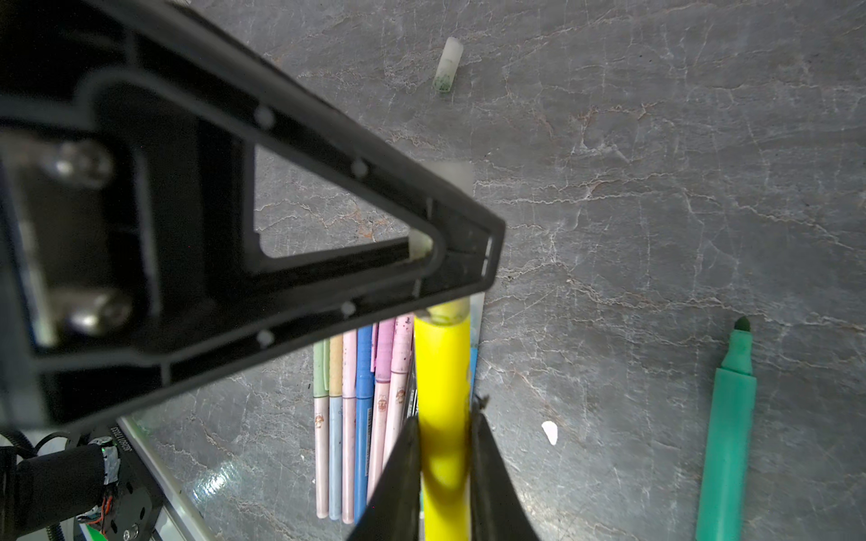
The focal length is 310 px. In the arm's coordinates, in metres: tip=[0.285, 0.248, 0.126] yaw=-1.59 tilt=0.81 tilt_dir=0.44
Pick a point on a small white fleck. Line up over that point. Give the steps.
Small white fleck: pixel (548, 425)
Where the gripper would land: (440, 434)
Error right in the picture ≈ 0.017 m
Error up in the picture ≈ -0.022 m, ignoring height (the point only appears above the landing spot because of the viewpoint)
Picture right, in the arm's axes = (cos(yaw), sin(yaw)) = (cos(-1.59), sin(-1.59)) = (-0.019, -1.000)
Picture up, in the arm's axes = (-sin(yaw), cos(yaw)) = (1.000, -0.019)
Move = error right · picture right + error up · picture up = 0.017 · (-0.019, -1.000) + (-0.022) · (1.000, -0.019) = (-0.022, -0.017) m
Goal = tip + move = (0.285, 0.248) + (-0.022, -0.017) = (0.263, 0.231) m
Length of the move = √((-0.022)² + (-0.017)²) = 0.028 m
Lined up before moving (within 0.02 m)? 0.028 ≥ 0.02, so no
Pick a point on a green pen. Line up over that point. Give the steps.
Green pen: pixel (726, 459)
Where the gripper would land: (440, 434)
Error right in the picture ≈ 0.098 m
Error up in the picture ≈ -0.026 m
Picture right, in the arm's axes = (cos(yaw), sin(yaw)) = (cos(-1.59), sin(-1.59)) = (-0.019, -1.000)
Picture up, in the arm's axes = (-sin(yaw), cos(yaw)) = (1.000, -0.019)
Move = error right · picture right + error up · picture up = 0.098 · (-0.019, -1.000) + (-0.026) · (1.000, -0.019) = (-0.028, -0.098) m
Goal = tip + move = (0.285, 0.248) + (-0.028, -0.098) = (0.257, 0.150) m
Length of the move = √((-0.028)² + (-0.098)²) = 0.102 m
Lined up before moving (within 0.02 m)? 0.102 ≥ 0.02, so no
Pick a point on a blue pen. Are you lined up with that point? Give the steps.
Blue pen: pixel (365, 380)
Where the gripper would land: (440, 434)
Error right in the picture ≈ -0.110 m
Error up in the picture ≈ -0.001 m
Picture right, in the arm's axes = (cos(yaw), sin(yaw)) = (cos(-1.59), sin(-1.59)) = (-0.019, -1.000)
Picture up, in the arm's axes = (-sin(yaw), cos(yaw)) = (1.000, -0.019)
Move = error right · picture right + error up · picture up = -0.110 · (-0.019, -1.000) + (-0.001) · (1.000, -0.019) = (0.001, 0.110) m
Goal = tip + move = (0.285, 0.248) + (0.001, 0.110) = (0.286, 0.358) m
Length of the move = √(0.001² + 0.110²) = 0.110 m
Lined up (within 0.02 m)? 0.110 ≥ 0.02, so no
